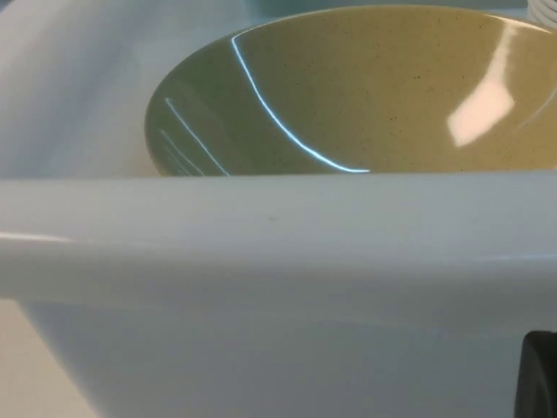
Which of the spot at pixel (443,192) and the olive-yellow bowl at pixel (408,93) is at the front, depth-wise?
the spot at pixel (443,192)

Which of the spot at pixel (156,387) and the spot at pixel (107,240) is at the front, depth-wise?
the spot at pixel (107,240)

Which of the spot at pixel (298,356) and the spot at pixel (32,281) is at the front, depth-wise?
the spot at pixel (32,281)

